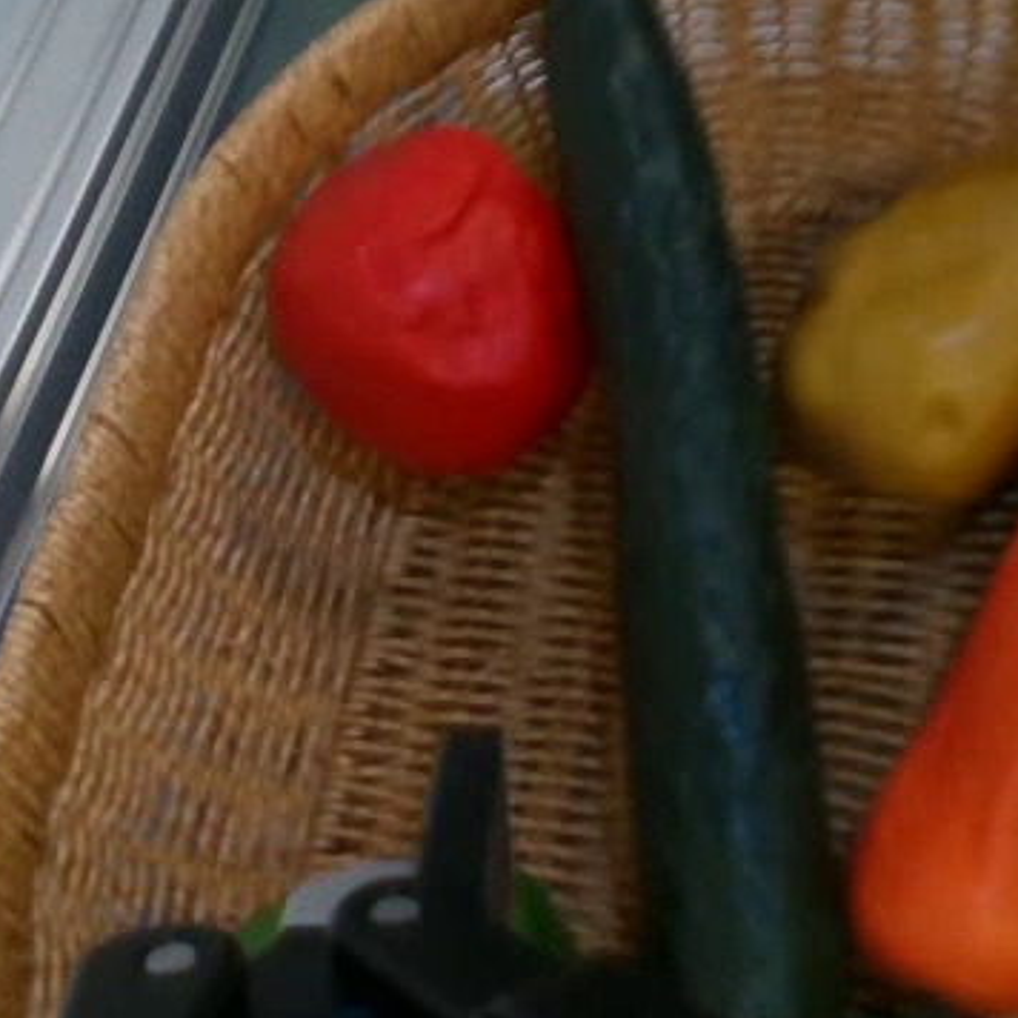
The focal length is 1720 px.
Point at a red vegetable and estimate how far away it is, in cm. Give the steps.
Pixel: (421, 298)
Edges: (323, 178), (547, 431)
Apparent span = sqrt((547 - 323)^2 + (431 - 178)^2) = 338 px
Actual span: about 7.6 cm
Distance = focal length * actual span / apparent span = 1720 * 7.6 / 338 = 38.7 cm
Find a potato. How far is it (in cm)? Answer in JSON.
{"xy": [962, 324], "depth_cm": 34.9}
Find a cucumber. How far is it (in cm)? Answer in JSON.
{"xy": [673, 501], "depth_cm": 33.7}
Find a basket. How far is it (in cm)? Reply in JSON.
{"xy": [190, 650], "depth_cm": 37.6}
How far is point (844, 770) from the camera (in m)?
0.362
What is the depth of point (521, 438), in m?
0.386
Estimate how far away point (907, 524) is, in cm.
38.9
